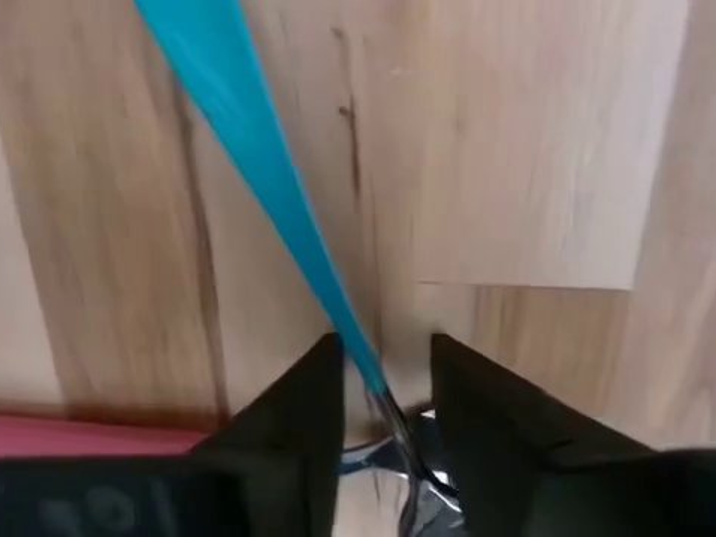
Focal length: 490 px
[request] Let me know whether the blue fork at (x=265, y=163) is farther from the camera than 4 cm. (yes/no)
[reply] Yes.
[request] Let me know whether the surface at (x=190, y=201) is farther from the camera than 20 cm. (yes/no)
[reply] No.
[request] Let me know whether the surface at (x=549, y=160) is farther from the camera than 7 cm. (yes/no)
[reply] Yes.
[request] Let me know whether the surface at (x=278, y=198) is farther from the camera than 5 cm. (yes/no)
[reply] Yes.
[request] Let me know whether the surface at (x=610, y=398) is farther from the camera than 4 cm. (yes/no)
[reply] Yes.
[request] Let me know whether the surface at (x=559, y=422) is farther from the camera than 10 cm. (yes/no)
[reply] No.
